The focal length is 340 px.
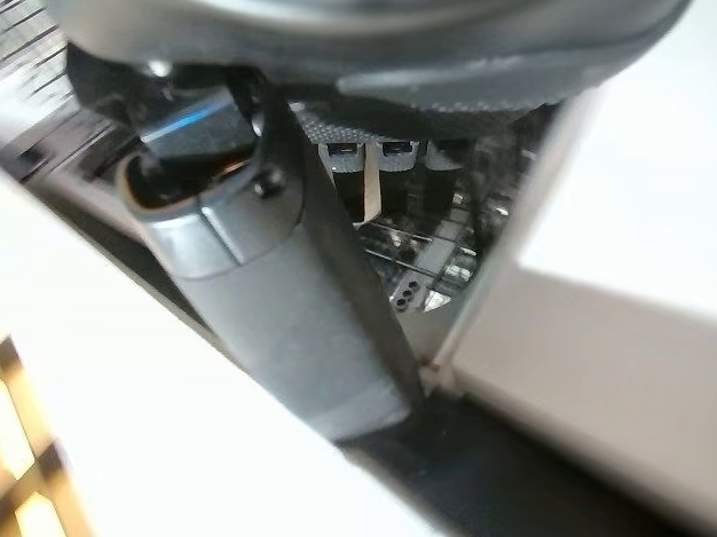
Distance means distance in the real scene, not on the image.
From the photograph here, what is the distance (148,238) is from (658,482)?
10.3 cm

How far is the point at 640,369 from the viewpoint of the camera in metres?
0.105

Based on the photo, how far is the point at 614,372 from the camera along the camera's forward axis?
10.6cm

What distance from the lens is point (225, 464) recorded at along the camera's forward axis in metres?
0.118

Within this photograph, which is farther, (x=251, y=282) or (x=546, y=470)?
(x=546, y=470)

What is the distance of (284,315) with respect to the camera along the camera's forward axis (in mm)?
62

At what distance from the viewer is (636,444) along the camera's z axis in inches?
2.82

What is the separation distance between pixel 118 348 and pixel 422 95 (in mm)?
163

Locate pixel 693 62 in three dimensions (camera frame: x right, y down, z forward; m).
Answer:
(0.133, -0.082, 0.137)

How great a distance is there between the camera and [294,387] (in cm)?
7.4

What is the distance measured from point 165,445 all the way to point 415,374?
107 millimetres

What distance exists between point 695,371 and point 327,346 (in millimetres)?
110

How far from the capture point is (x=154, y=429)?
135 mm

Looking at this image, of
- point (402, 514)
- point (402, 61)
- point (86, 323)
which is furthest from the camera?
point (86, 323)

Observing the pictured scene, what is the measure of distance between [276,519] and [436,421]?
5.6 cm

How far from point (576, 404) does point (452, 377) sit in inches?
1.51

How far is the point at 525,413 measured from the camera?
0.352 feet

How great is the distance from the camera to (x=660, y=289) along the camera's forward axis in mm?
111

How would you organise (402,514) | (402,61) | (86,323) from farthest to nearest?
1. (86,323)
2. (402,514)
3. (402,61)

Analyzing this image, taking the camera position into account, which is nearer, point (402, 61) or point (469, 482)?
point (402, 61)

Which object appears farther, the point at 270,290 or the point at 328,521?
the point at 328,521

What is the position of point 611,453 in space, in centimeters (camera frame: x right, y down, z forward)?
(5.2, 3.8, 7.0)

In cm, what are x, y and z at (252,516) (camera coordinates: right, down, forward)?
(-3.4, 8.0, 11.0)
